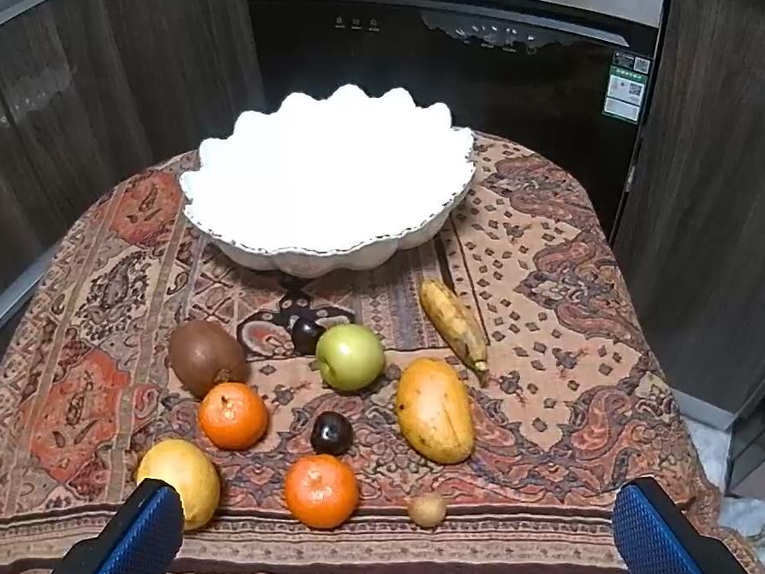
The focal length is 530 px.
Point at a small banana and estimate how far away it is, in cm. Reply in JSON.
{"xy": [453, 324], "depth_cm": 38.7}
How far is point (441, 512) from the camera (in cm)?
30.5
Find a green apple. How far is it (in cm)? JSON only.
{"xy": [349, 356], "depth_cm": 36.2}
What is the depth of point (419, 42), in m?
0.607
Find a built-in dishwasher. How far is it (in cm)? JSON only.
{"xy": [458, 82], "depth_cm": 62.7}
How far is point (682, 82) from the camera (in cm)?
47.1
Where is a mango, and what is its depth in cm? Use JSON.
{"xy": [435, 412], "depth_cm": 33.6}
